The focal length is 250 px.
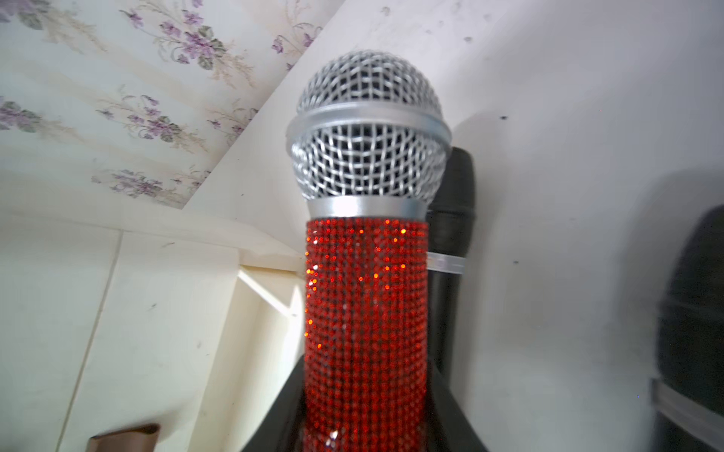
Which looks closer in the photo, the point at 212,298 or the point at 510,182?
the point at 510,182

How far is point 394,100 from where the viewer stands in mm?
70

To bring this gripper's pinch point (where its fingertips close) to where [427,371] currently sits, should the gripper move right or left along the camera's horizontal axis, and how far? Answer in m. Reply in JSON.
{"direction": "right", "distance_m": 0.018}

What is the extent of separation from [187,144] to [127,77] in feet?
0.524

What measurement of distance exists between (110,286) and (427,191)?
21.0cm

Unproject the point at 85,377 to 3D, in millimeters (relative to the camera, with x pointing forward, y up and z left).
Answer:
(162, -91, 178)

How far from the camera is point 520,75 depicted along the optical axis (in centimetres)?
16.8

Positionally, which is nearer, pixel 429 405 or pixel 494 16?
pixel 429 405

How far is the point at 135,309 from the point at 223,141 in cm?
50.6

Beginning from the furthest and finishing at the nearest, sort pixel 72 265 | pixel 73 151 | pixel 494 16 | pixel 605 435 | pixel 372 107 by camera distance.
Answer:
pixel 73 151 → pixel 494 16 → pixel 72 265 → pixel 605 435 → pixel 372 107

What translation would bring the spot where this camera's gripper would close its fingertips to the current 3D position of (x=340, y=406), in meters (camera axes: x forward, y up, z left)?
(-0.031, 0.008, 0.007)

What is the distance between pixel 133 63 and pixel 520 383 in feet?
2.089

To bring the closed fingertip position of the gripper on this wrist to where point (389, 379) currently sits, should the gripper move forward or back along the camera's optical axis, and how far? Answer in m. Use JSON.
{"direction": "back", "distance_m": 0.030}

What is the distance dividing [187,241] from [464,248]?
198 mm

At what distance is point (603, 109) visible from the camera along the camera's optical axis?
13.5cm

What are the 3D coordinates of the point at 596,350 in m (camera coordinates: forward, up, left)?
(0.119, -0.055, -0.109)

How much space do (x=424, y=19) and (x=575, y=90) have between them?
158 mm

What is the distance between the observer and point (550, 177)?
14.5 centimetres

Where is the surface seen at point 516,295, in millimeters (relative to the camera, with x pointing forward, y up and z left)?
(144, -37, -86)

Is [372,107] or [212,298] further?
[212,298]

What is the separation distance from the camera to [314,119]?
70 millimetres

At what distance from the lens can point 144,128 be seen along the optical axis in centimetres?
52.8

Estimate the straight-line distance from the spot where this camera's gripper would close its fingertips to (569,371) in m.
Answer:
0.104

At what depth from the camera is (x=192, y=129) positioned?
1.808 feet

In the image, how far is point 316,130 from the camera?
70mm

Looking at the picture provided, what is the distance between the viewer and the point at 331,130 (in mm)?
68

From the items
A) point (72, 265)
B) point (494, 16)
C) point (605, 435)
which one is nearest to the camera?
point (605, 435)
